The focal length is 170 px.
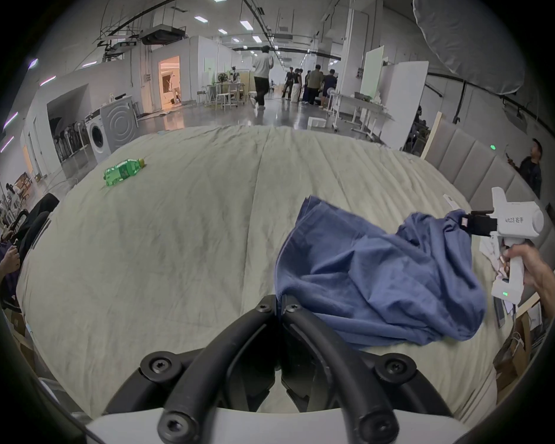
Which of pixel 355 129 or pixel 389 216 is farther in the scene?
pixel 355 129

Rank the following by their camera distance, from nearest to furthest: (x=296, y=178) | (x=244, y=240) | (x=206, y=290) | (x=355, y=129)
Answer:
(x=206, y=290) < (x=244, y=240) < (x=296, y=178) < (x=355, y=129)

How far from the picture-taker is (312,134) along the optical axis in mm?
750

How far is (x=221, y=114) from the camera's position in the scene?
137.24 inches

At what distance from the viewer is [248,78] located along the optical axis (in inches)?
192.30

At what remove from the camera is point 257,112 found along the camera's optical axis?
3677 mm

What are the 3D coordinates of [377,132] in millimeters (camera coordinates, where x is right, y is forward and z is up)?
(2121, 2842, 1899)

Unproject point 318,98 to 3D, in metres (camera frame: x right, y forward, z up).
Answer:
(1.531, 5.068, 4.607)

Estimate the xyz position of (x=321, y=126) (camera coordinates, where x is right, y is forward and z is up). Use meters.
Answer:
(0.820, 2.803, 1.811)

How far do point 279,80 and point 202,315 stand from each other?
762.7 centimetres

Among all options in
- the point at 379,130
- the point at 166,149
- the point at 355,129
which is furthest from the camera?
the point at 355,129

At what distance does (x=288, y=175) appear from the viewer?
428 mm

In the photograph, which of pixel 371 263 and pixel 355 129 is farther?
pixel 355 129

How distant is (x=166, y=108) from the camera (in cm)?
462.6

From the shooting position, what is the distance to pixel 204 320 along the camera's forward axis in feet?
0.583

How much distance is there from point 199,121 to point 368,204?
3916 millimetres

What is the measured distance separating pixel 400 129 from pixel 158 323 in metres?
3.349

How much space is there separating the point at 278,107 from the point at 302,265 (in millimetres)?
5240

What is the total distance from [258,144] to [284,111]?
14.049ft

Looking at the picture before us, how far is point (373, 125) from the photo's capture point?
2879mm

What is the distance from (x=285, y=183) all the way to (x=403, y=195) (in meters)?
0.382

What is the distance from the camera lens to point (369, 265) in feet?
0.694

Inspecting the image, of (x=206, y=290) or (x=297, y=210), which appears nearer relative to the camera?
(x=206, y=290)
